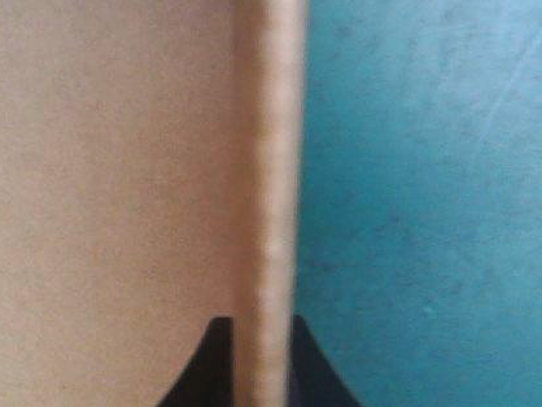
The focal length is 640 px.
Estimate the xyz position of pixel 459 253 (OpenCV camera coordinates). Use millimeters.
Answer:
(46, 12, 160)

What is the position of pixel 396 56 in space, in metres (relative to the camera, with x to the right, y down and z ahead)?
(0.029, -0.034, 0.148)

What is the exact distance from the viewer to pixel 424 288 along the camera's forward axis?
163 millimetres

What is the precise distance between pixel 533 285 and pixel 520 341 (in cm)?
1.5

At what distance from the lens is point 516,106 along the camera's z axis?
149 millimetres

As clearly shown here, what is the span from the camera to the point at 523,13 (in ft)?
0.47

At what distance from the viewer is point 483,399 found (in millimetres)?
170

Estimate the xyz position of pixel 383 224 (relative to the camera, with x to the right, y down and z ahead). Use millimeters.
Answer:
(28, 5, 160)

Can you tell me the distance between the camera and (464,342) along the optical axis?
0.546 feet

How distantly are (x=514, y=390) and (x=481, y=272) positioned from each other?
34 millimetres

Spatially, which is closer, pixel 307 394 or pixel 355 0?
pixel 307 394

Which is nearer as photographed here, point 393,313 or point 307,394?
point 307,394

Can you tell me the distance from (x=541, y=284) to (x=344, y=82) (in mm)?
69

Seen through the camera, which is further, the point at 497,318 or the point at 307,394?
the point at 497,318

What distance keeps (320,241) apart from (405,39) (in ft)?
0.17

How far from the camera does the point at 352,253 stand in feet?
0.53

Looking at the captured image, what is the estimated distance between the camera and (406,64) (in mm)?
149

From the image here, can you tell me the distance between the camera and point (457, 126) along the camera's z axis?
5.97 inches

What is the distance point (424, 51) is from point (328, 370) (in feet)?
0.27

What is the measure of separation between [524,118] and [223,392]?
0.326 feet

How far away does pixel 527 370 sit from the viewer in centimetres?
16.7
